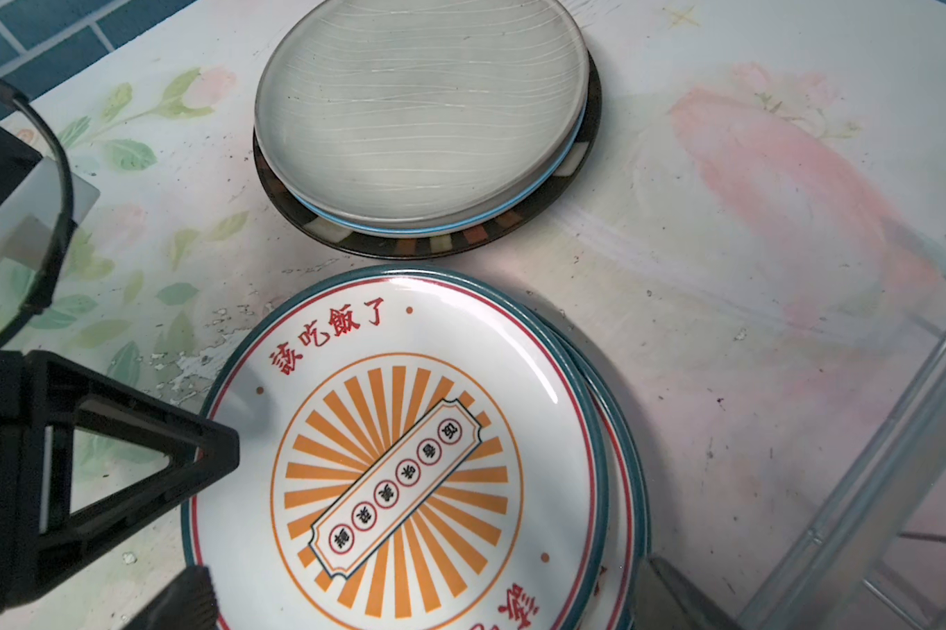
The left/right gap between the gripper fingers and the dish rack at pixel x=856, y=612 measures 182 mm right.
The arm's lateral step to align the jaws with the top plate at pixel x=421, y=91 is 7 mm right.
From the hand camera's perspective, the dish rack at pixel x=856, y=612 is offset from the gripper centerline by 99 mm down.
In the pointing direction, the distance still to close between the jaws and the dish rack at pixel x=856, y=612 is 57 mm.
